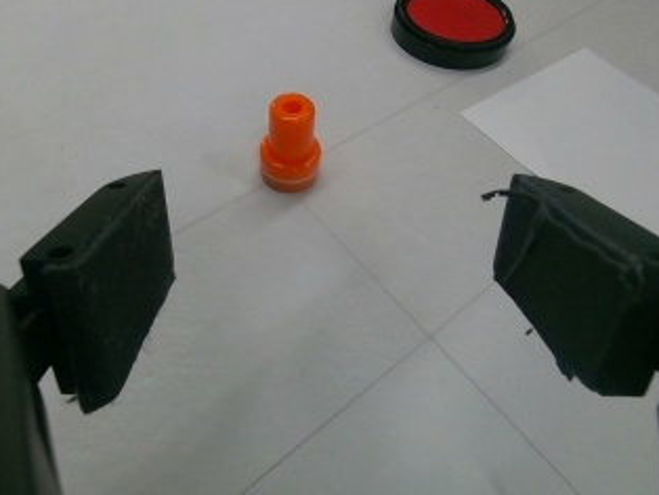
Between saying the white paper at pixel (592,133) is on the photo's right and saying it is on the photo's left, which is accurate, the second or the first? the first
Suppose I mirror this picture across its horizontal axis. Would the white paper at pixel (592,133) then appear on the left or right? right
